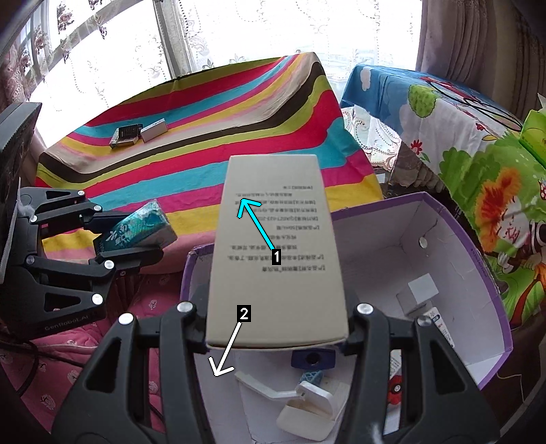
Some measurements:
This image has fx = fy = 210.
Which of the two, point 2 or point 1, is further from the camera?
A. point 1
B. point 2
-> B.
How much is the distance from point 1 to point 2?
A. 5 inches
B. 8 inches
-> B.
